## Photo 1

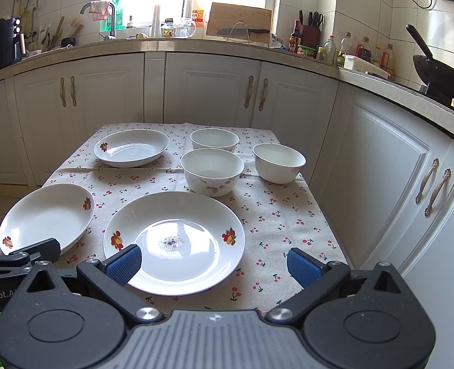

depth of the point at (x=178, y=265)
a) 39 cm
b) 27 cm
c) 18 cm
b
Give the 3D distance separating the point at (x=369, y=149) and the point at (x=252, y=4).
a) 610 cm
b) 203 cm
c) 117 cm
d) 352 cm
c
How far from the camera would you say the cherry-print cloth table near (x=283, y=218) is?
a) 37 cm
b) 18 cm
a
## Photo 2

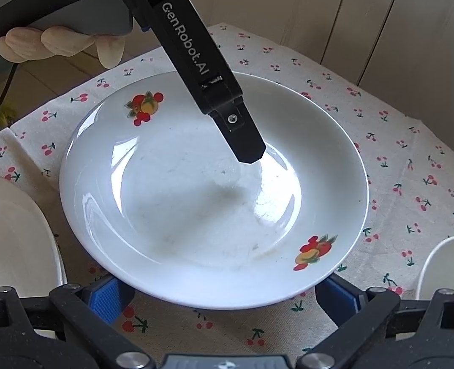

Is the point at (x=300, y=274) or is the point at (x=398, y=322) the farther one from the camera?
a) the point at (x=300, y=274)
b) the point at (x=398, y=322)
a
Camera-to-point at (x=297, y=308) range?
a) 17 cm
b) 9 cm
a
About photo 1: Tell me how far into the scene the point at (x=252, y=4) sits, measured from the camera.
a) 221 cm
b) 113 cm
b
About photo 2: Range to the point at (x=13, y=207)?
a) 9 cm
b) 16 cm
b
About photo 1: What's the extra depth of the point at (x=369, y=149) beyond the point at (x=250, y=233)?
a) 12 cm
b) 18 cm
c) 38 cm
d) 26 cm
c
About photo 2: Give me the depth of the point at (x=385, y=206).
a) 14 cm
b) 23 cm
b
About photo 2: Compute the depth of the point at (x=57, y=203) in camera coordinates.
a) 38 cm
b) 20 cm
b
